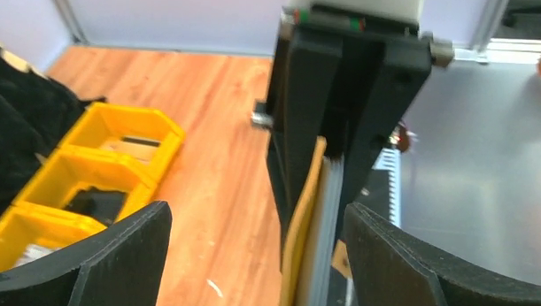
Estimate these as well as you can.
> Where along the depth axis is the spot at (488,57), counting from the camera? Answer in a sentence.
I'd estimate 83.1cm.
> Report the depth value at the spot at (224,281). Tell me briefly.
Roughly 54.5cm from the viewpoint.
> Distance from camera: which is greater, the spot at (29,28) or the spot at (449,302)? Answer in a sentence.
The spot at (29,28), it's more distant.
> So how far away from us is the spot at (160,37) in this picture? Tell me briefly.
Roughly 101.5cm from the viewpoint.
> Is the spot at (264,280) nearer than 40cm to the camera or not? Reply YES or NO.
NO
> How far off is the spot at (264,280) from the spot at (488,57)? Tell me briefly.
roughly 67.3cm
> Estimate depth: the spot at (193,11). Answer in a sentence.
The camera is 94.0cm from the spot at (193,11).
